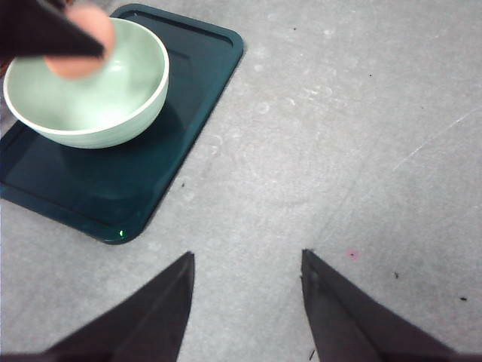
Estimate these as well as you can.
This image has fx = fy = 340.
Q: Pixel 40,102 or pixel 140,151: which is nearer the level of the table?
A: Pixel 140,151.
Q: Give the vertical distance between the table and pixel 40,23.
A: ~15.6 centimetres.
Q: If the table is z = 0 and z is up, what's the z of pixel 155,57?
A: ~5.2 centimetres.
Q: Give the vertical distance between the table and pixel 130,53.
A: ~4.0 centimetres.
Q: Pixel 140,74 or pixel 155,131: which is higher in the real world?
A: Pixel 140,74.
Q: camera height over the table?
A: ~27.8 centimetres.
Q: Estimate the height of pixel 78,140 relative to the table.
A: ~5.1 centimetres.
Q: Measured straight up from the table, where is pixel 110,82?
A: ~1.8 centimetres.
